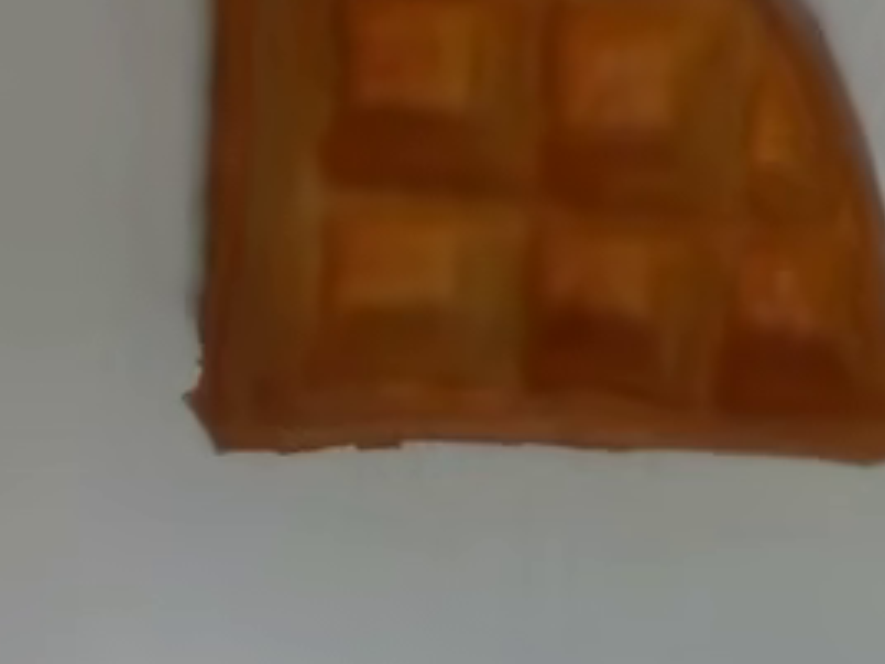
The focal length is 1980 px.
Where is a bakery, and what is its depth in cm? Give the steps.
Pixel: (543, 130)
Edges: (209, 83), (846, 89)
Size in pixels = sqrt((846 - 209)**2 + (89 - 83)**2) = 637 px
Actual size ~ 6.8 cm
Distance = focal length * actual size / size in pixels = 1980 * 6.8 / 637 = 21.1 cm
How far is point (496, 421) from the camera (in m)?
0.21
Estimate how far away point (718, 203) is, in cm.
21.2
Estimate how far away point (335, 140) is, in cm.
20.3
